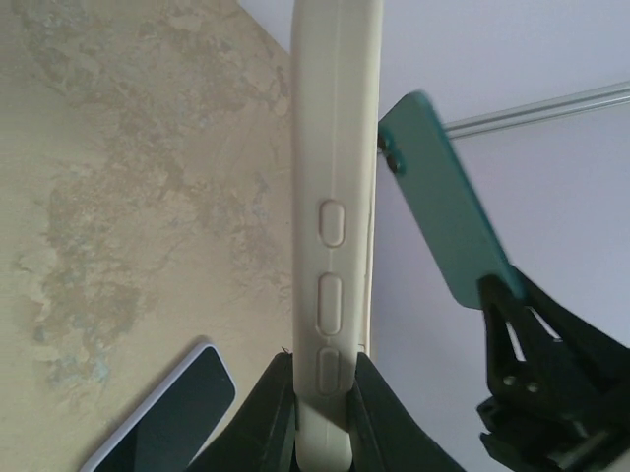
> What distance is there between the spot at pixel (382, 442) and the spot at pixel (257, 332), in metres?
Roughly 0.416m.
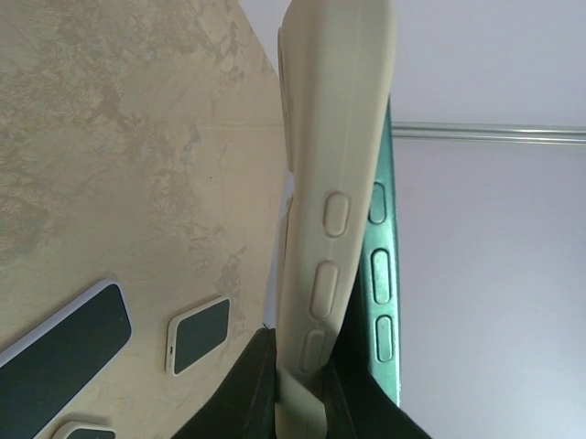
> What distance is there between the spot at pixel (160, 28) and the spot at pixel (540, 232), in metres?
Roughly 0.773m.
